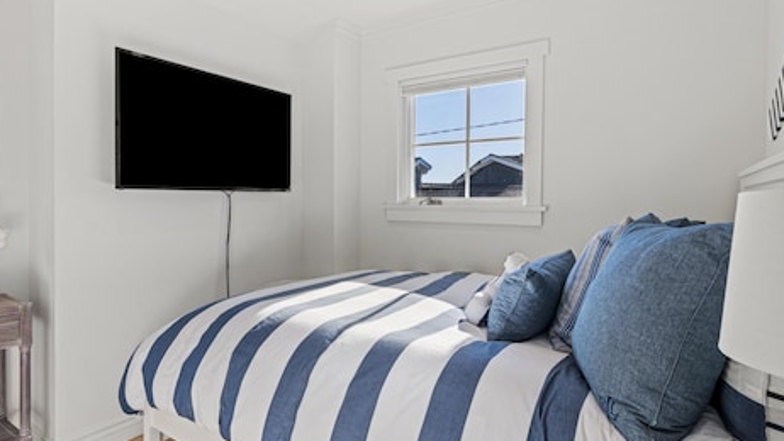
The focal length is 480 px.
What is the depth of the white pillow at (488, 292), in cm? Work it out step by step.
Opposite edges: (519, 252), (468, 323)
Physical size ~ 30.0 cm
Size in pixels = sqrt((519 - 468)**2 + (323 - 252)**2) = 87 px
Distance = focal length * physical size / size in pixels = 480 * 30.0 / 87 = 165.5 cm
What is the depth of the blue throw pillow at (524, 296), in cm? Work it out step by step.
Opposite edges: (572, 252), (488, 339)
Physical size ~ 36.6 cm
Size in pixels = sqrt((572 - 488)**2 + (339 - 252)**2) = 121 px
Distance = focal length * physical size / size in pixels = 480 * 36.6 / 121 = 145.2 cm
